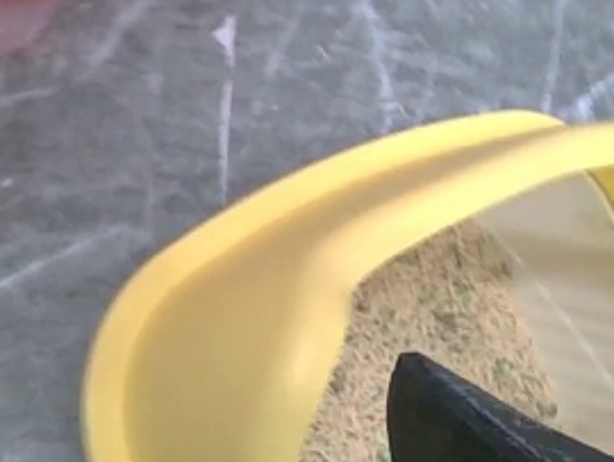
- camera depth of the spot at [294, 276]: 0.260 m
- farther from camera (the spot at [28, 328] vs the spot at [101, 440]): the spot at [28, 328]
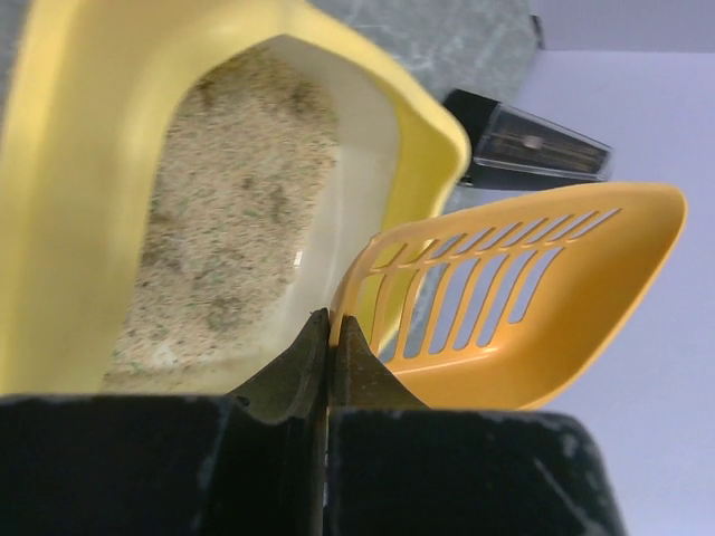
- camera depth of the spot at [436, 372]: 0.190 m
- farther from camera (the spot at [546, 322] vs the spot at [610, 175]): the spot at [610, 175]
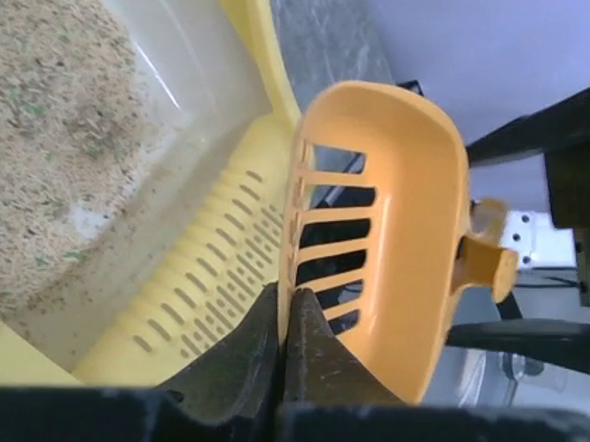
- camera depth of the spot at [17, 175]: 0.323 m
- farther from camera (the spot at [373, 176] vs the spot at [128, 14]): the spot at [128, 14]
